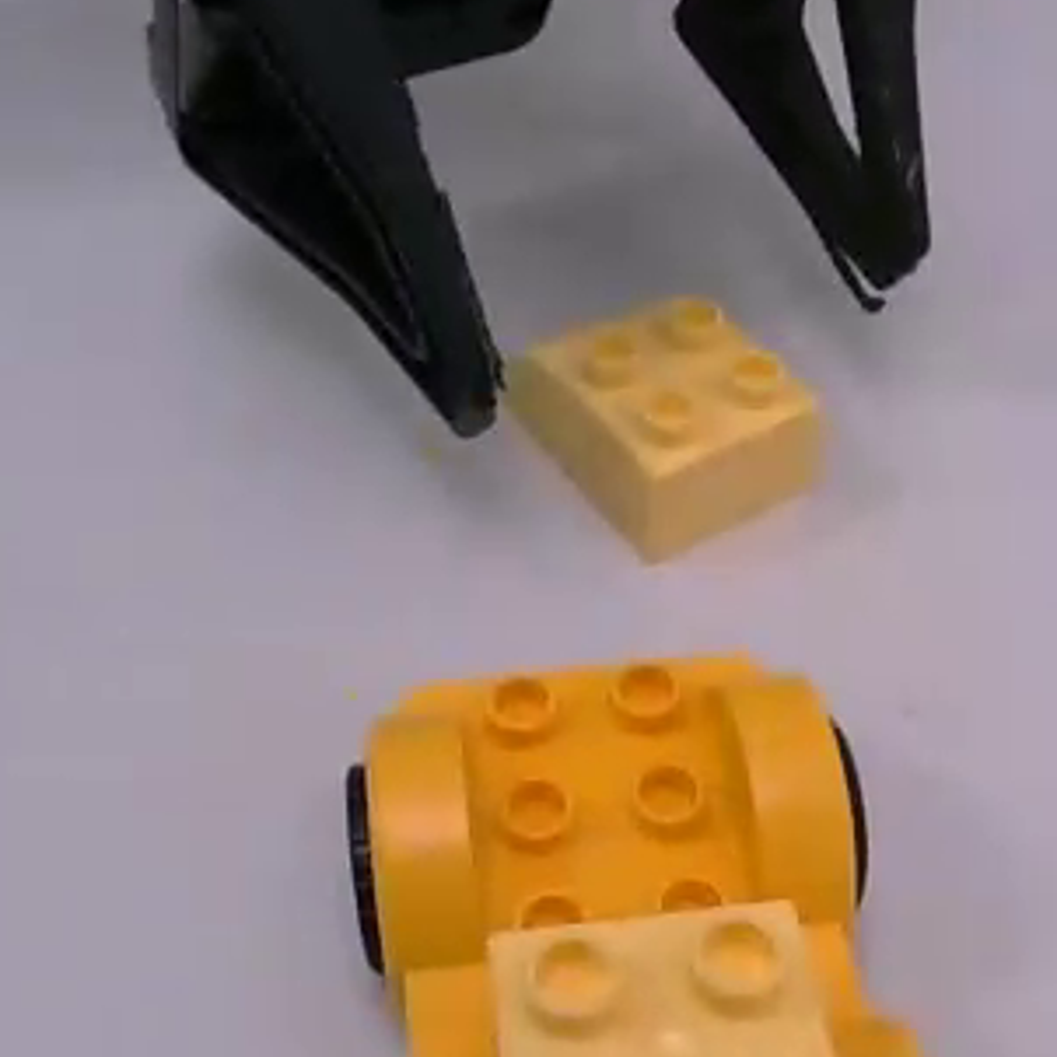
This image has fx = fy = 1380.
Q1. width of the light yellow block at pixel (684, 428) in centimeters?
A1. 3.9

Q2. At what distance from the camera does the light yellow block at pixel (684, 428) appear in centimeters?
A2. 20.8

